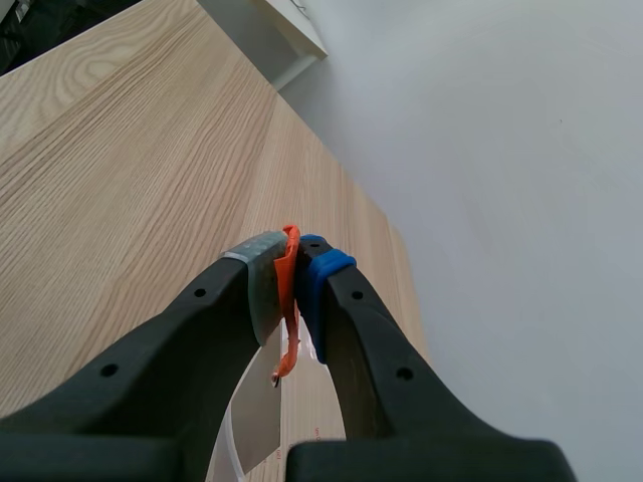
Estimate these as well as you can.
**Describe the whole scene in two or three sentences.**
A dark two-fingered gripper reaches in over a light wood-grain surface, with an orange, bendy-looking item between its fingertips. Beneath the fingertips is a whitish, partly see-through object. A plain pale wall fills the right side, and a white structure is partly visible at the top.

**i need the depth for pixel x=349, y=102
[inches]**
44.3

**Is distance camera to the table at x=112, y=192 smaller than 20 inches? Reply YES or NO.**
YES

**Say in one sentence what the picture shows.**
The picture shows a close view of a dark gripper pinching a thin orange item above a wood-grain surface beside a pale wall.

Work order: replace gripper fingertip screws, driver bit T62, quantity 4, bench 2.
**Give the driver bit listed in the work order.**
T62

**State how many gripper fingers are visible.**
Two gripper fingers are visible.

